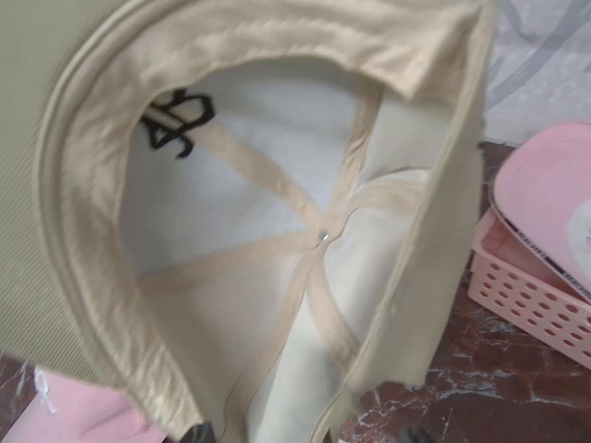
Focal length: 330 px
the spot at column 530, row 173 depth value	32 cm.
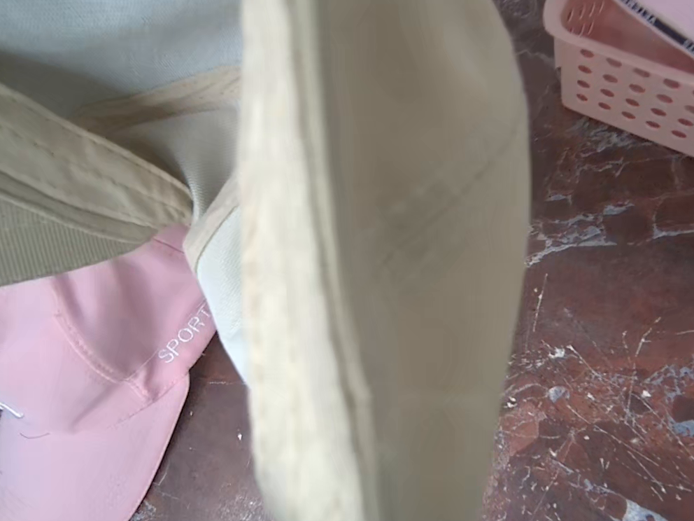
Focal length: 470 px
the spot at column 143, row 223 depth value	18 cm.
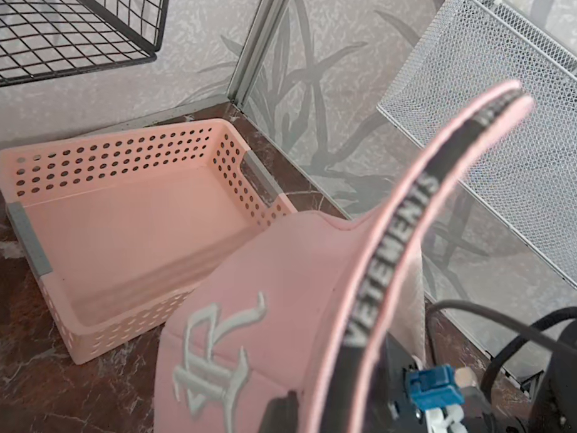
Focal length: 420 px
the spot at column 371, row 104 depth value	71 cm.
